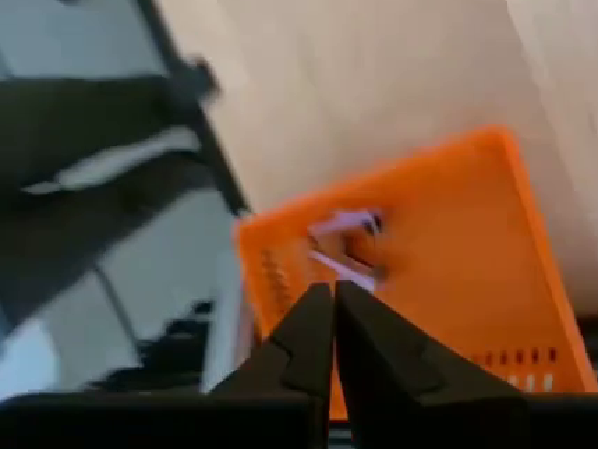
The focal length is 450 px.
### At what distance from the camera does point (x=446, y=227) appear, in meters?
0.24 meters

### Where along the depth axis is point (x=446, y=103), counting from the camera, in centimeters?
23 centimeters

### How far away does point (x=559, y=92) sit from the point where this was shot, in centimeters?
20 centimeters

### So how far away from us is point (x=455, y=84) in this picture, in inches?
9 inches

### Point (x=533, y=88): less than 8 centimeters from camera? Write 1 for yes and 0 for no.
0

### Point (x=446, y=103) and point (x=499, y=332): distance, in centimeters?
12 centimeters

